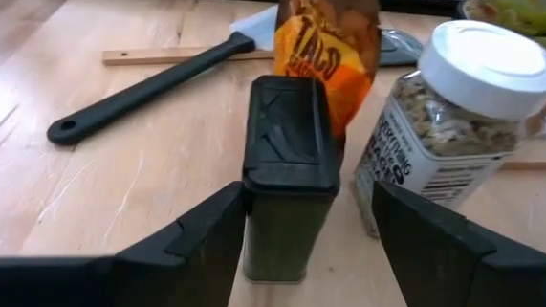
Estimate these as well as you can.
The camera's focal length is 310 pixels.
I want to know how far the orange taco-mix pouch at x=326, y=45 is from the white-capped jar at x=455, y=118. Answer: About 6.5 cm
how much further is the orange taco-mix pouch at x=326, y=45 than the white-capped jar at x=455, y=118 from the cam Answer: About 3.3 cm
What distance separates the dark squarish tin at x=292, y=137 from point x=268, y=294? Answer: About 8.5 cm
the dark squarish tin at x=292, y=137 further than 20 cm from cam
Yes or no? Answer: No
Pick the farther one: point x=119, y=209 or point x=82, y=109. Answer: Point x=82, y=109
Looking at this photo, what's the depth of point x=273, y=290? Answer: About 15.1 cm
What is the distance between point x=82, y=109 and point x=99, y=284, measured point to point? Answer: About 20.8 cm
